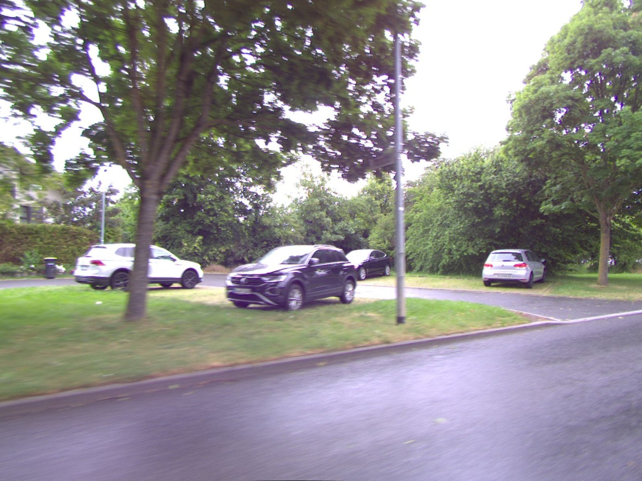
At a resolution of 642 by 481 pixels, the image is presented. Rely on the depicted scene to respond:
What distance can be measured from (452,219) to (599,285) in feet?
25.5

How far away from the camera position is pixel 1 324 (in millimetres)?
6597

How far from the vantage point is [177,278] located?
15.1 metres

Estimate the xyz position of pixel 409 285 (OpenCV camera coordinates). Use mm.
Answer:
(3623, 1786, 16384)

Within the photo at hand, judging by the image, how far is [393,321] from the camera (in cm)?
701

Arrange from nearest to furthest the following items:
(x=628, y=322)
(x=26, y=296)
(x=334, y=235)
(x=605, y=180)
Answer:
(x=628, y=322) → (x=26, y=296) → (x=605, y=180) → (x=334, y=235)

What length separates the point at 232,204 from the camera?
106 ft

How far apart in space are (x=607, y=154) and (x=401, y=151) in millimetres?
10066

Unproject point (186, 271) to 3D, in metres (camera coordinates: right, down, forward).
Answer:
(-5.35, 1.21, 15.46)

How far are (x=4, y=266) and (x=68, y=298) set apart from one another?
13.8m

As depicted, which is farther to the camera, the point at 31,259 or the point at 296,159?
the point at 31,259

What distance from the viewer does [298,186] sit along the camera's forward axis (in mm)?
36013

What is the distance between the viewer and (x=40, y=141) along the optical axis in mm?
8569

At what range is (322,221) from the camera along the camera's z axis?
3491 centimetres

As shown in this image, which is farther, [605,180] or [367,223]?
[367,223]

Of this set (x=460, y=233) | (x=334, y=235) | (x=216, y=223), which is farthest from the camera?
(x=334, y=235)

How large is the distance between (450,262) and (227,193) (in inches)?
629

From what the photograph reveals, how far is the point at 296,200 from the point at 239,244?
7.73m

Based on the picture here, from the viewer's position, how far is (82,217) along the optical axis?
23.4 m

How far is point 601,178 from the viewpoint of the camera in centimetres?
1612

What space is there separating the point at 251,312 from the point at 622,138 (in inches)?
494

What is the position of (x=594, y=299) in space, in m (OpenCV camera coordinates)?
(7.73, 1.62, 11.66)
